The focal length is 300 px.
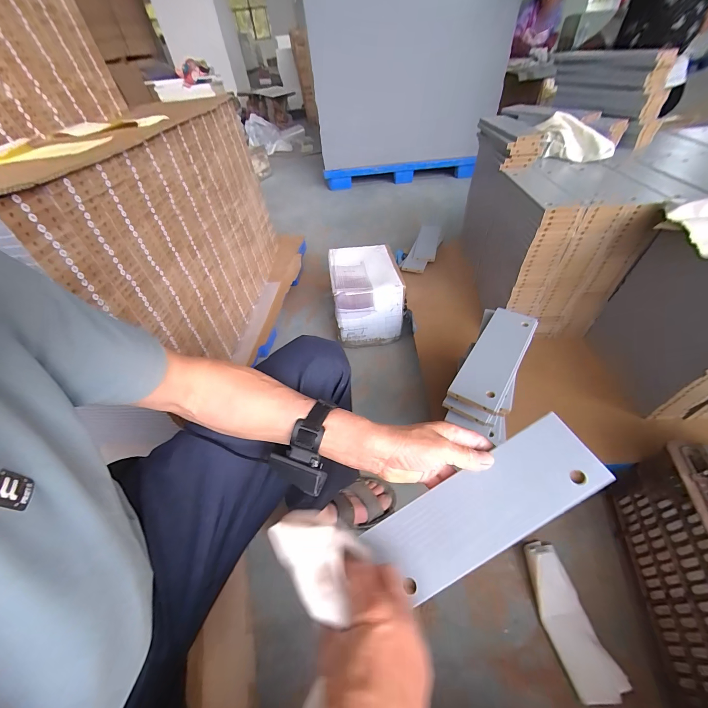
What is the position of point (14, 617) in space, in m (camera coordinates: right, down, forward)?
(-0.188, 0.146, 0.167)

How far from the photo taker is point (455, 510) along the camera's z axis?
33.3 centimetres

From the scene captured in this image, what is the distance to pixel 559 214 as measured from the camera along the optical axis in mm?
612

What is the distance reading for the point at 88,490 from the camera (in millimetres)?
220

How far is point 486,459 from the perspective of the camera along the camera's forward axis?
0.334 m

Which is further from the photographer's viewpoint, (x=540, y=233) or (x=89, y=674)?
(x=540, y=233)

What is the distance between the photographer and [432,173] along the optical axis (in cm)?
200.4

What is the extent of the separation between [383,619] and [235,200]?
108.8 centimetres

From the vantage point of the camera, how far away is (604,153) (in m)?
0.725

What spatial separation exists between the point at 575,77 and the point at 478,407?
0.966m

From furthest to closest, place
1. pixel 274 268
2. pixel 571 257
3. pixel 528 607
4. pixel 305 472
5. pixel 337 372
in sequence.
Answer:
pixel 274 268 → pixel 571 257 → pixel 528 607 → pixel 337 372 → pixel 305 472

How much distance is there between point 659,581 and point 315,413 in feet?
2.316

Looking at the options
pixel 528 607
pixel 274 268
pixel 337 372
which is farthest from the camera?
pixel 274 268

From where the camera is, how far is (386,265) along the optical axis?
1.007 metres

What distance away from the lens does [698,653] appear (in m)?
0.452

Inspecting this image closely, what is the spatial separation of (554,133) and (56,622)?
1188 mm

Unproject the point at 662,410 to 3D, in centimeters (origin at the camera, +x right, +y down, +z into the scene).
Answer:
(65.7, 12.0, 64.0)

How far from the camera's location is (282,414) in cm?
34.8

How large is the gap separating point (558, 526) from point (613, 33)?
2.076 metres

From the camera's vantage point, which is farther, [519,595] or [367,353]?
[367,353]

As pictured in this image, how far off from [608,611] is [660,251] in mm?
722

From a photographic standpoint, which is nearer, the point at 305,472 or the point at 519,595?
the point at 305,472

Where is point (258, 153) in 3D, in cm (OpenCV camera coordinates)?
(-71.2, -149.2, 223.1)
